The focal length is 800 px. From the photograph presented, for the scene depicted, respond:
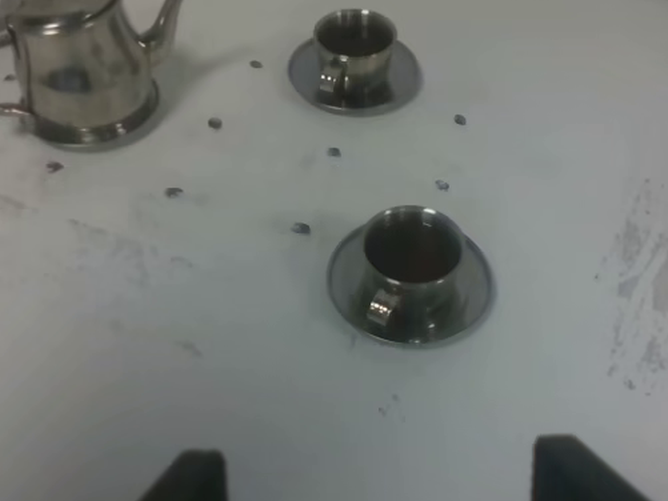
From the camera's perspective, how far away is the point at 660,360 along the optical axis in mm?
431

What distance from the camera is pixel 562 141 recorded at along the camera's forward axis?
554mm

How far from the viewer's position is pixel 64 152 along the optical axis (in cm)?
54.4

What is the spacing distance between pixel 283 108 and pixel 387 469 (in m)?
0.289

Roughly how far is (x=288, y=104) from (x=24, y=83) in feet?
0.574

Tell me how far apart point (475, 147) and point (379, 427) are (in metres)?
0.229

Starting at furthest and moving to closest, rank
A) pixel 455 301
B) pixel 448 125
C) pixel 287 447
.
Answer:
pixel 448 125, pixel 455 301, pixel 287 447

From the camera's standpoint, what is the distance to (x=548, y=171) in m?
0.534

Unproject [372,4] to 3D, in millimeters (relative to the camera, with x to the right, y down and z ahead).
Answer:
(32, -202, 671)

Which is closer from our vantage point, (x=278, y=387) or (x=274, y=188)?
(x=278, y=387)

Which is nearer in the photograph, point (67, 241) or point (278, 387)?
point (278, 387)

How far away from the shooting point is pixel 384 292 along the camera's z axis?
1.406 feet

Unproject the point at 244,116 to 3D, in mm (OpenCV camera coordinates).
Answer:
(-63, -94, 572)

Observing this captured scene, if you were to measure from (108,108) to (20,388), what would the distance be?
7.88 inches

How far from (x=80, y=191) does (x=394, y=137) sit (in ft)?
0.691

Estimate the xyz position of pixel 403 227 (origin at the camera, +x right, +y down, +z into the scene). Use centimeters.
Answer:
(3.9, -1.3, 45.3)

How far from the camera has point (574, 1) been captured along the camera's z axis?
0.674m

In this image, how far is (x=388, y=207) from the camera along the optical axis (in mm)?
511

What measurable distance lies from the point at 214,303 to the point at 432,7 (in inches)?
13.58

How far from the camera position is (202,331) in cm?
44.5

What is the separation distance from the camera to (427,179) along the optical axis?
1.735 feet

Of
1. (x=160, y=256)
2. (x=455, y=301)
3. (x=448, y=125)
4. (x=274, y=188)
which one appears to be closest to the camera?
(x=455, y=301)

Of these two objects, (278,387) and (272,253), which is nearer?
(278,387)
